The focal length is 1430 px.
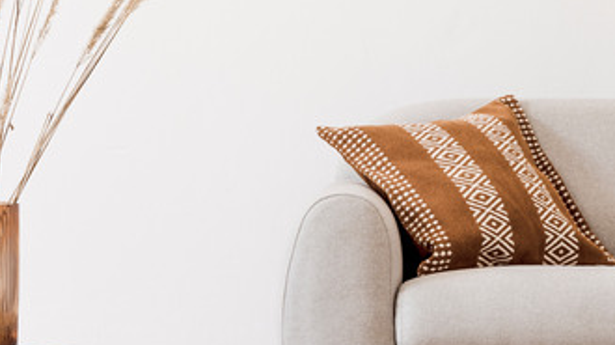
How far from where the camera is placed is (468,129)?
10.1 feet

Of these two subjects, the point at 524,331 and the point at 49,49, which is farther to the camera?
the point at 49,49

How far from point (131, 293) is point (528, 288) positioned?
55.4 inches

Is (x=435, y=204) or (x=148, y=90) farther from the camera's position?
(x=148, y=90)

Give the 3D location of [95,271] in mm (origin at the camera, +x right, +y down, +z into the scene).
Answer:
(-537, 252, 3681)

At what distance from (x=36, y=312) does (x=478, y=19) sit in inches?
53.4

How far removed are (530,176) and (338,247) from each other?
1.98 ft

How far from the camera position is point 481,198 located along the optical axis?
2.85m

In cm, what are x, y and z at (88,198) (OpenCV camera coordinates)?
(-56, 7, 369)

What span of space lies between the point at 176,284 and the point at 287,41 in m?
0.68

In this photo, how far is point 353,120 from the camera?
3.66m

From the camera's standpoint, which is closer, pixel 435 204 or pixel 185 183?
pixel 435 204

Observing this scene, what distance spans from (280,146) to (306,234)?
3.48 feet

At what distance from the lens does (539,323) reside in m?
2.53

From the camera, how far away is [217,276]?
366cm

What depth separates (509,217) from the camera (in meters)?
2.85

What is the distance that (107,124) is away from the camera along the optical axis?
146 inches

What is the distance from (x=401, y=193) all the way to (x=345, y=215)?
0.74 feet

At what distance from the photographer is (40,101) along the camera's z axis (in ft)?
12.1

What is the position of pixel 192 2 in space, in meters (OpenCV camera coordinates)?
(-0.29, -0.44, 3.70)

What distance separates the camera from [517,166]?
303 cm
